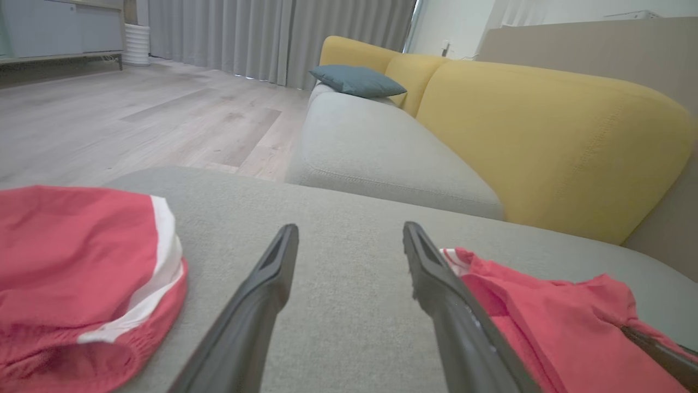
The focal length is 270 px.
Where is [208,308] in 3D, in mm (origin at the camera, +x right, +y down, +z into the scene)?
(-111, 79, 207)

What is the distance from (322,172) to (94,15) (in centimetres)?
259.9

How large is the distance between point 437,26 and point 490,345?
2896 millimetres

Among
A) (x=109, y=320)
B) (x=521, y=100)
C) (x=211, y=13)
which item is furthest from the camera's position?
(x=211, y=13)

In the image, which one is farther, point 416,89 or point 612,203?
point 416,89

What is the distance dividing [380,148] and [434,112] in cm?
76.7

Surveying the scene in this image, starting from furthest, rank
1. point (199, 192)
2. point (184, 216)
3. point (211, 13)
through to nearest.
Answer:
point (211, 13) → point (199, 192) → point (184, 216)

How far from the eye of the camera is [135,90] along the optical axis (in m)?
1.866

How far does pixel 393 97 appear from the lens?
194.5 cm

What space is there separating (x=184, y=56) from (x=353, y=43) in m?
2.183

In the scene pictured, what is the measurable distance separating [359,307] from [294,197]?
207 millimetres

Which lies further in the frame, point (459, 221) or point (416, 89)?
point (416, 89)

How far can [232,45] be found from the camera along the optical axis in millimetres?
3167

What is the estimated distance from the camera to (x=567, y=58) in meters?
0.998

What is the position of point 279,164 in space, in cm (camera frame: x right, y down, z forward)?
(-35.6, -22.5, 135.8)

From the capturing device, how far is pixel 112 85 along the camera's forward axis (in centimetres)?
185.6

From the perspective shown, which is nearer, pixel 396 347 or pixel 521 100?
pixel 396 347

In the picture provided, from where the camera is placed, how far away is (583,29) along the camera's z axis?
940mm

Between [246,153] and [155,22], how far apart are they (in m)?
3.042

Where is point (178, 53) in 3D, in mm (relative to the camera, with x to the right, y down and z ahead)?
(-2097, -1895, 3169)

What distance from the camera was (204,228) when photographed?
11.21 inches

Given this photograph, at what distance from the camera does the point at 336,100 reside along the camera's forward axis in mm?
1238

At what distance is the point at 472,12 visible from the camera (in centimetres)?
174.7
